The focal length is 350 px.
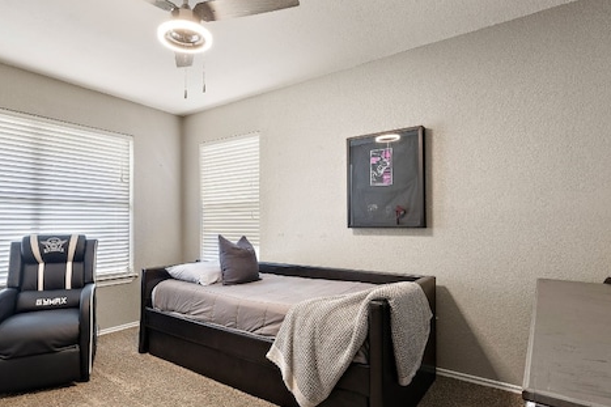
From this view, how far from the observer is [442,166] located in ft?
9.86

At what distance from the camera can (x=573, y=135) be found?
2581mm

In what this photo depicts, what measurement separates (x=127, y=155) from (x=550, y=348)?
4.29m

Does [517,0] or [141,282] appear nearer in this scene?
[517,0]

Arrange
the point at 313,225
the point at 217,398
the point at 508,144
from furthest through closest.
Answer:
the point at 313,225, the point at 508,144, the point at 217,398

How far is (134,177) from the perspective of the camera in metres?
4.11

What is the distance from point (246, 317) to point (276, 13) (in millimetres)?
2165

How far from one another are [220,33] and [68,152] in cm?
215

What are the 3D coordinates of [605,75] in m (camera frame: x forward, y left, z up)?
(2.53, -1.88, 0.80)

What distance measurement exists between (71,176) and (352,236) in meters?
3.00

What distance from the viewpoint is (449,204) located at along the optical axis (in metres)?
2.96

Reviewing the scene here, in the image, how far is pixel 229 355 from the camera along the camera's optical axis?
2.52m

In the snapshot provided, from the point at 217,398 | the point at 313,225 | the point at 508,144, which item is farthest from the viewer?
the point at 313,225

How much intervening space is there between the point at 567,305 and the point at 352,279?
5.87 feet

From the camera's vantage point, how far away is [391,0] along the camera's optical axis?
249 cm

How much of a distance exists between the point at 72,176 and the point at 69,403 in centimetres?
235

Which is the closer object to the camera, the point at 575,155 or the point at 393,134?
the point at 575,155

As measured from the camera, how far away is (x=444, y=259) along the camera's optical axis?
2950 millimetres

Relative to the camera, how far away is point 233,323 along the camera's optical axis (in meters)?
2.55

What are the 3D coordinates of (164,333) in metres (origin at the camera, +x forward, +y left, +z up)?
(3.00, 1.29, -1.18)

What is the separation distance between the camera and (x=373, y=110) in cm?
333

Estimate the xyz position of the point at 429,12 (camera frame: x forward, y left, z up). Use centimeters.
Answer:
(265, -84, 131)
